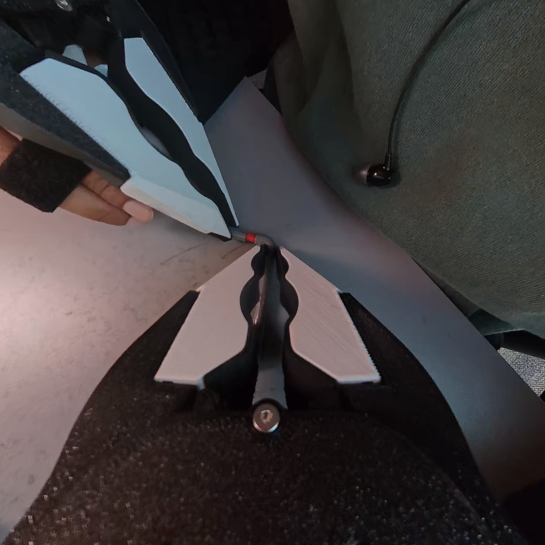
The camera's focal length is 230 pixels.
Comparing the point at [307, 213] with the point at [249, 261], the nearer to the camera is the point at [249, 261].
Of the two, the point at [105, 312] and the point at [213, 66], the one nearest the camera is the point at [105, 312].
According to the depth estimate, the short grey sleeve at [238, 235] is 6 inches from the camera.
